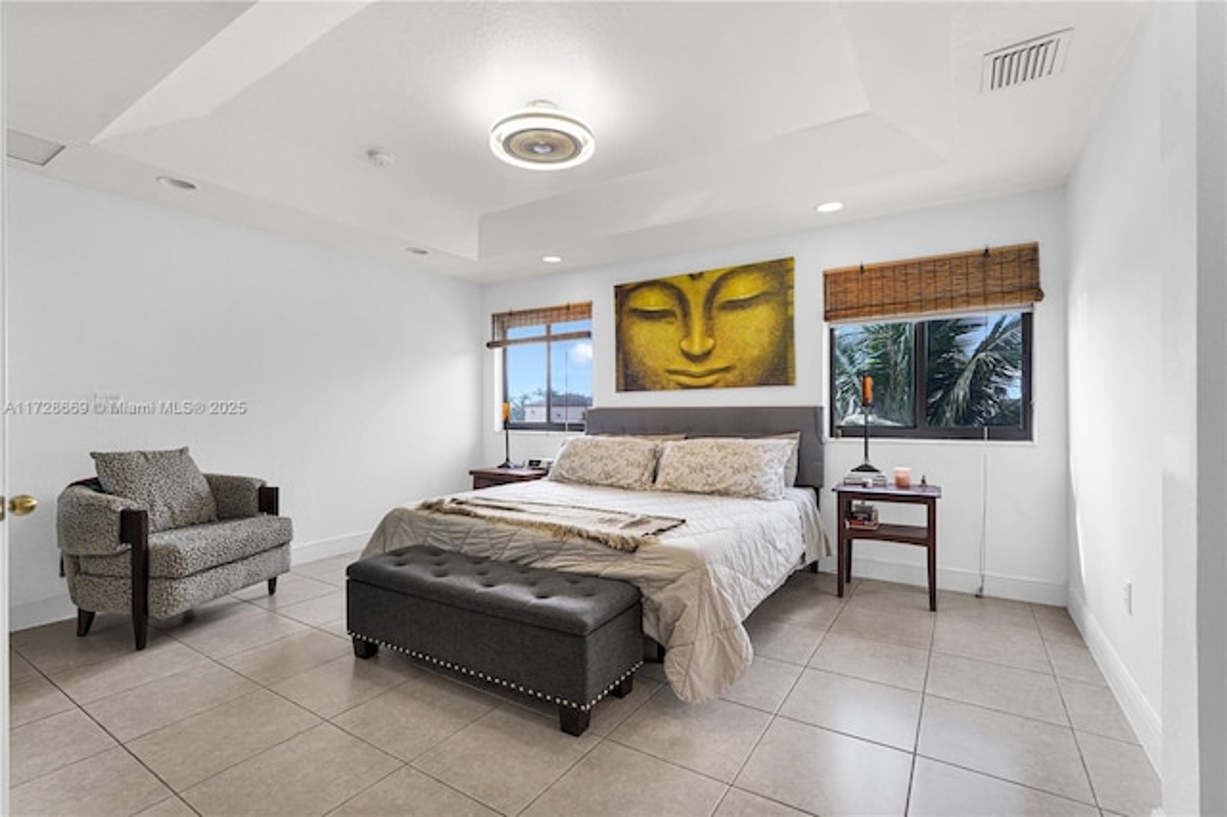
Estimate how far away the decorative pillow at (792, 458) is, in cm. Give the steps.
Edges: (772, 434), (793, 487)
Physical span ≈ 37.1 cm
Span in pixels = √((793 - 772)² + (487 - 434)²) = 57 px
Focal length ≈ 590 px
Depth = focal length × physical span / span in pixels = 590 × 37.1 / 57 = 384.0 cm
